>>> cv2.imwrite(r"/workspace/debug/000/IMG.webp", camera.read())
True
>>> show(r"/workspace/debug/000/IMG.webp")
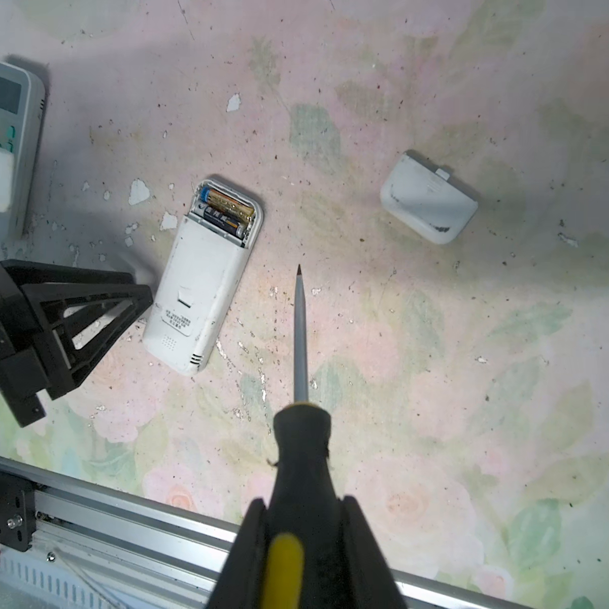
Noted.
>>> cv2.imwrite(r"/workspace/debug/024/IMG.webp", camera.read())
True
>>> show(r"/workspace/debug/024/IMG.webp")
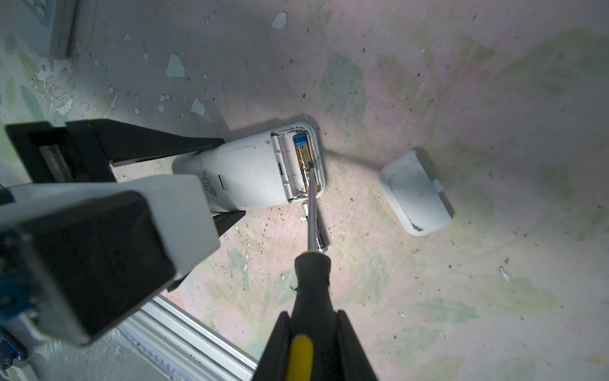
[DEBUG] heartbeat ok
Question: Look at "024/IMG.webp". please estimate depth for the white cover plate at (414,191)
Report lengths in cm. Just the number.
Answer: 14.5

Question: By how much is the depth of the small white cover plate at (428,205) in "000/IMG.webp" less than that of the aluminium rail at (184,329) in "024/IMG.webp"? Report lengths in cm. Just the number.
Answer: 7.4

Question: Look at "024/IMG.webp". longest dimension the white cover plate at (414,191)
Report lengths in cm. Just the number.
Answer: 5.3

